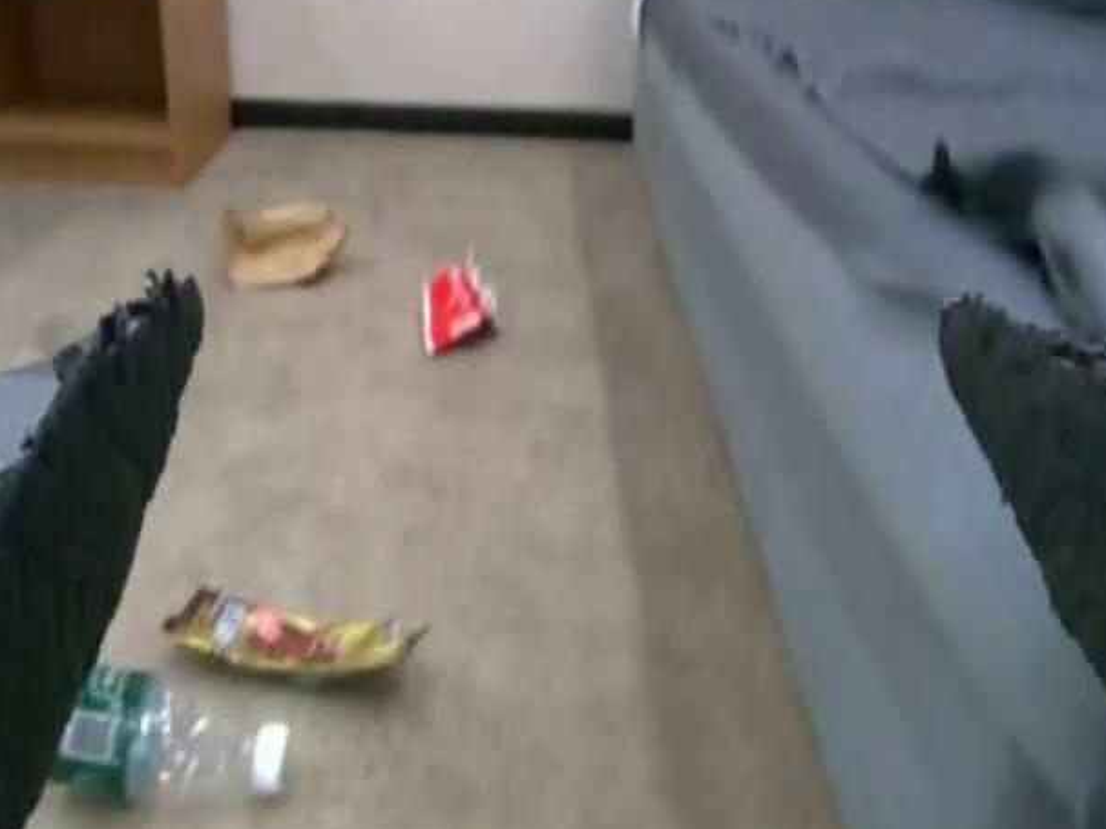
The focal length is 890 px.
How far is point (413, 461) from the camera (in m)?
0.915
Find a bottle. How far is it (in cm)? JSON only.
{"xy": [135, 747], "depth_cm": 56.4}
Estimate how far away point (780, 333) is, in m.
0.685
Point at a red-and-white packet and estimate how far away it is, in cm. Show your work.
Position in the image: (457, 296)
Edges: (421, 318), (493, 290)
Apparent size = √((493 - 421)² + (318 - 290)²) = 77 px
True size ≈ 9.9 cm
Distance = focal length × true size / apparent size = 890 × 9.9 / 77 = 114.4 cm
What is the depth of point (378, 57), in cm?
178.5
